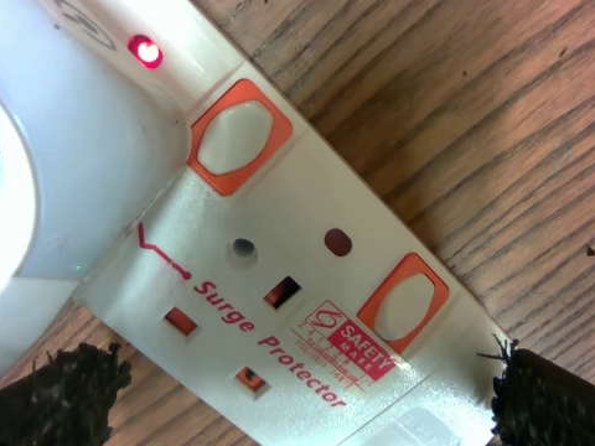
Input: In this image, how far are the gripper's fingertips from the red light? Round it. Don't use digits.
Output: Eight centimetres.
